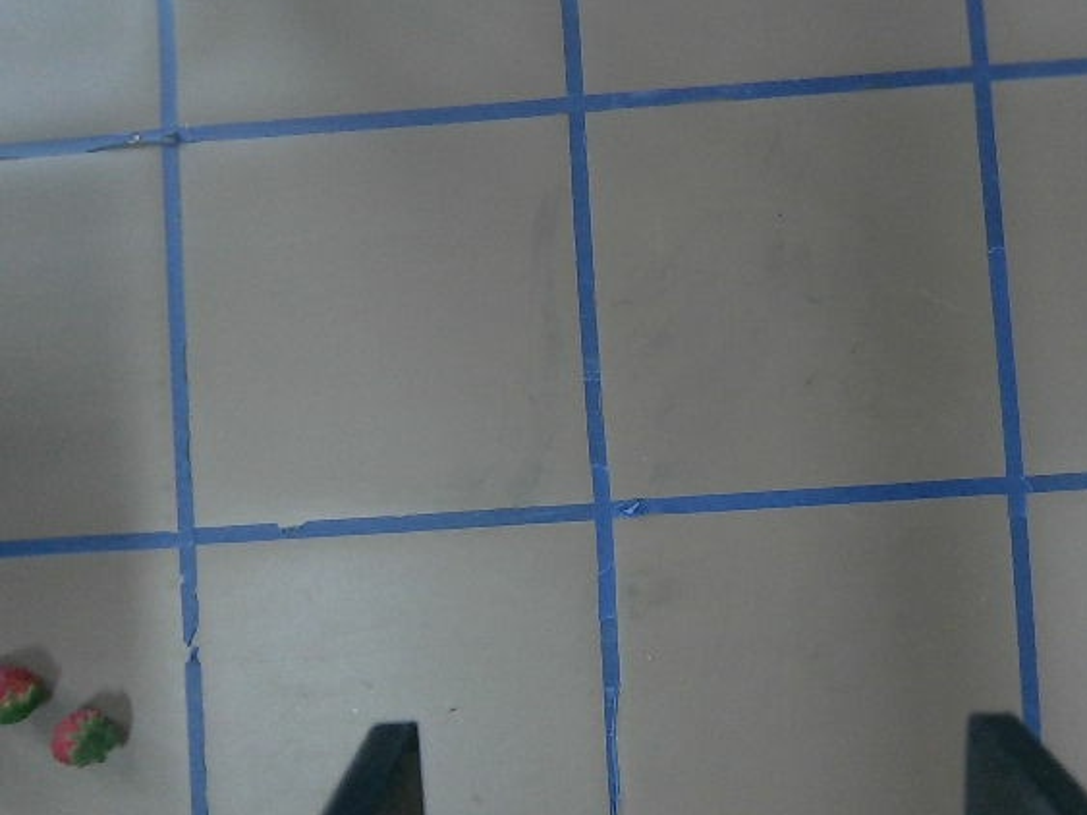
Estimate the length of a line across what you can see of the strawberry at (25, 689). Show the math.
True size ≈ 2.7 cm
Edges: (25, 669), (25, 717)
Size in pixels = 717 - 669 = 48 px
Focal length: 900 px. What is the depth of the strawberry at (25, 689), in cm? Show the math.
Distance = focal length * true size / size in pixels = 900 * 2.7 / 48 = 50.6 cm
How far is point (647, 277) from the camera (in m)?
0.522
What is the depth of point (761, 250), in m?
0.521
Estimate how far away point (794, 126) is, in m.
0.522
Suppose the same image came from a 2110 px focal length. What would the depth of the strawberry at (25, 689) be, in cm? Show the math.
Distance = focal length * true size / size in pixels = 2110 * 2.7 / 48 = 118.7 cm
